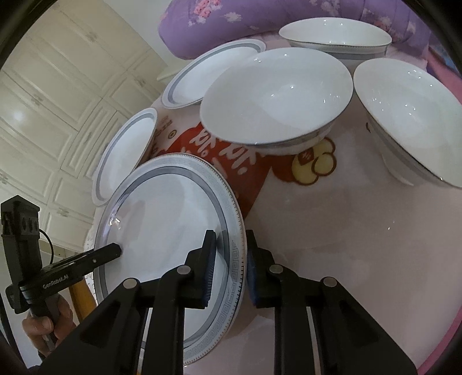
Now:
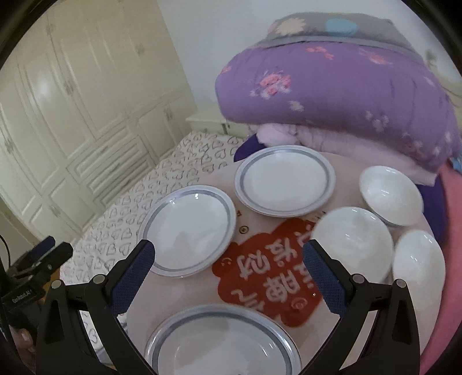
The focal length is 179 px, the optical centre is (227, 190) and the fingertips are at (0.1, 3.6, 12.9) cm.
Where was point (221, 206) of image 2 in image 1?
[153, 122]
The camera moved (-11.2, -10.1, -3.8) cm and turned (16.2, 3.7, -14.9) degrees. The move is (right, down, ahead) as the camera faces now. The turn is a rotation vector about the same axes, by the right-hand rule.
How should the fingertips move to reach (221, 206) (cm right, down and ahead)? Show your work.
In image 1: (153, 122)
Lens distortion: too large to triangulate
Depth: about 33.7 cm
Right of the camera: about -1.0 cm
Down from the camera: about 3.2 cm
Offset = (right, down, depth) - fingertips = (-1.0, 3.2, 33.7) - (0.1, 3.6, 12.9) = (-1.1, -0.4, 20.8) cm
Between the fingers? no
